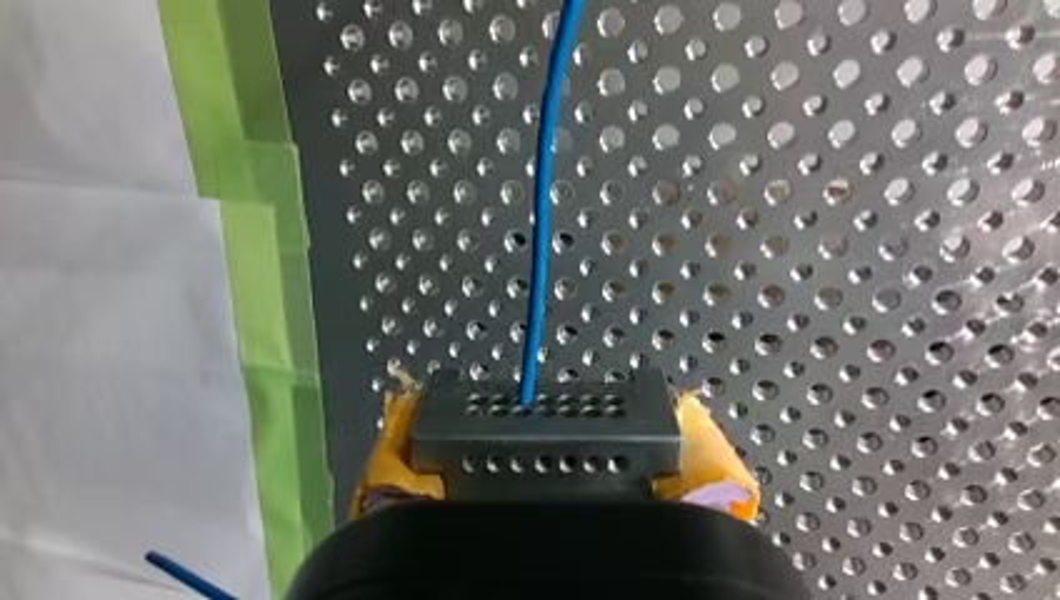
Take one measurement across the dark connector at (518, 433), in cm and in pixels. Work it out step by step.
Physical size ~ 4.0 cm
Edge pixels: (413, 433), (678, 433)
Size in pixels = 678 - 413 = 265 px
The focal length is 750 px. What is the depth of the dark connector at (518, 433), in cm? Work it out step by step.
Depth = focal length * physical size / size in pixels = 750 * 4.0 / 265 = 11.3 cm
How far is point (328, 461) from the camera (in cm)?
37.0
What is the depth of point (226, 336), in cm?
35.9
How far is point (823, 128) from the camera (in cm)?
26.1
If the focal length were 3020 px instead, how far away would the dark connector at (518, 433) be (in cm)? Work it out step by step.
Depth = focal length * physical size / size in pixels = 3020 * 4.0 / 265 = 45.6 cm
